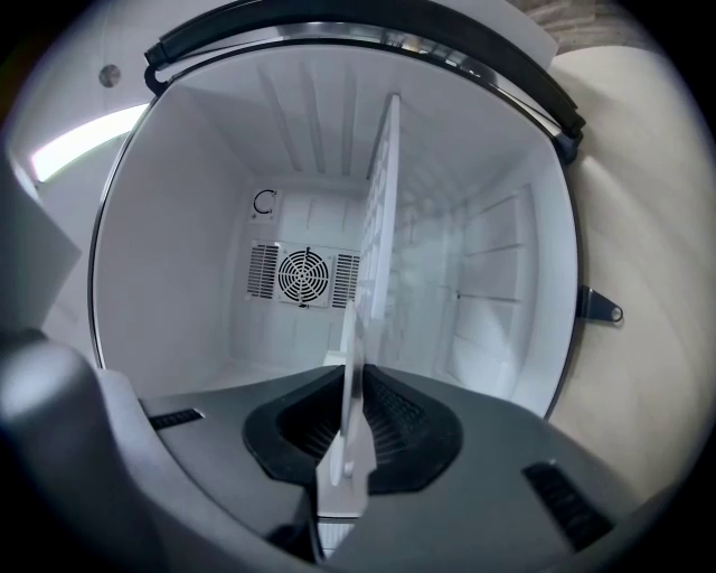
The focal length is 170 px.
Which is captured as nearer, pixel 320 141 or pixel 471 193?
pixel 320 141

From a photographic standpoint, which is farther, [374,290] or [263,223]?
[263,223]

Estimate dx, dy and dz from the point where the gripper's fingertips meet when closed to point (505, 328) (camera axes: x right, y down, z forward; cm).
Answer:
(18.0, -0.3, 5.2)

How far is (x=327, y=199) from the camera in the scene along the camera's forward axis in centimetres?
27.0

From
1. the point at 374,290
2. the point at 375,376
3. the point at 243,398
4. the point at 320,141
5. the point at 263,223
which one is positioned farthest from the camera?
the point at 263,223

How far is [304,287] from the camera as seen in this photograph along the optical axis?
26.4cm

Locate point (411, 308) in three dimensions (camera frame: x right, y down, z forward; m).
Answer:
(0.094, 0.040, 0.287)

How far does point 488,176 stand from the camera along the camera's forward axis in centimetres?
17.6

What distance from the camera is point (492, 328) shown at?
0.176m

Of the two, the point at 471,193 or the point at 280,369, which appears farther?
the point at 280,369

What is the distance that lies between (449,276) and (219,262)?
1.254 feet

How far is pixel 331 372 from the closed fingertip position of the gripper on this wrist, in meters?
0.017

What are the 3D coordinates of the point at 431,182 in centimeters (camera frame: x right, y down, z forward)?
(11.7, -16.2, 23.1)

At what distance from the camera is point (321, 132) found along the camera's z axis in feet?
0.532

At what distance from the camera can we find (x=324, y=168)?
0.230 metres

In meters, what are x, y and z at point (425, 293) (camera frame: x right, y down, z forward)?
(0.122, 0.015, 0.288)

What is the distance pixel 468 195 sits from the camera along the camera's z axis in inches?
8.89

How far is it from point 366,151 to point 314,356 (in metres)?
0.318

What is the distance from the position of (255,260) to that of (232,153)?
0.175 m

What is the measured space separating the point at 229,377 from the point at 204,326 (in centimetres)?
9.3

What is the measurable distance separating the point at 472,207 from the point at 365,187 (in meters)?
0.181

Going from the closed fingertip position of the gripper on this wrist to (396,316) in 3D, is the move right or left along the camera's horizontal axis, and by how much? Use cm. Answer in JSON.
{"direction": "right", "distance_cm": 7.5}

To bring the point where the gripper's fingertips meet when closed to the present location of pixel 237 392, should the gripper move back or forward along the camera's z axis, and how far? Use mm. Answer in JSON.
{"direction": "back", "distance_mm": 49}

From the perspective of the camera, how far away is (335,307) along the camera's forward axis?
272 mm

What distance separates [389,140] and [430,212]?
21.4 centimetres

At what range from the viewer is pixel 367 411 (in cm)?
9.4

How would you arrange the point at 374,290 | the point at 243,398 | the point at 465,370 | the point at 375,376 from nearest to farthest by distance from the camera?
the point at 243,398, the point at 375,376, the point at 374,290, the point at 465,370
